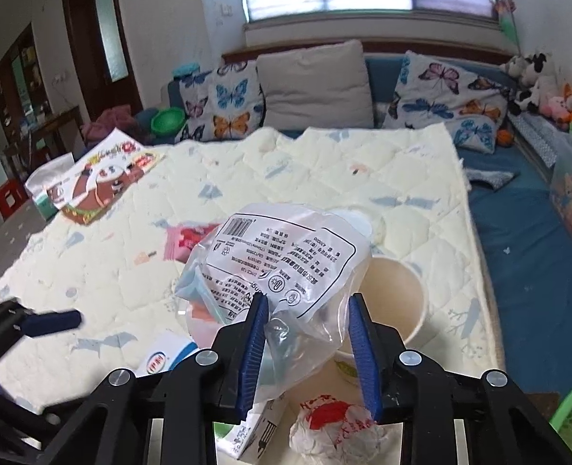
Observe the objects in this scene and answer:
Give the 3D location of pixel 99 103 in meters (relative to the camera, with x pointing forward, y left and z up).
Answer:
(2.411, 1.966, 1.305)

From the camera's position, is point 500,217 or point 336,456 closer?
point 336,456

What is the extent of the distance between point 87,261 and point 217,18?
81.04 inches

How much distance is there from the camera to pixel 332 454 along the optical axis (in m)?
0.135

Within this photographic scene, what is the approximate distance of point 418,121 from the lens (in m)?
1.243

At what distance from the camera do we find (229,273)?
16.1 cm

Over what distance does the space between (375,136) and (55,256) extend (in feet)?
2.062

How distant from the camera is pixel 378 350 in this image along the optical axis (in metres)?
0.081

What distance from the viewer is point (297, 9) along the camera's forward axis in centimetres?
190.7

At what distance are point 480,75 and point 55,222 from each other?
1.828 meters

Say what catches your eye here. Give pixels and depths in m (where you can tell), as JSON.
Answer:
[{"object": "quilt", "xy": [328, 166], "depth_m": 0.468}, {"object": "clear plastic bag", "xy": [279, 267]}, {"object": "cream paper cup", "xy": [393, 296], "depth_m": 0.181}]

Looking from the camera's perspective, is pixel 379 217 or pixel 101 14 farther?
pixel 101 14

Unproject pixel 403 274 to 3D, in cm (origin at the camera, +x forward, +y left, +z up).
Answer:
(17.8, -7.5, -2.7)

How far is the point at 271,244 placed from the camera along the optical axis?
160 millimetres

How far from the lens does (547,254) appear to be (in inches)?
22.77

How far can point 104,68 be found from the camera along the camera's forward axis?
2.240m

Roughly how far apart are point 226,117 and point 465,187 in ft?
4.848
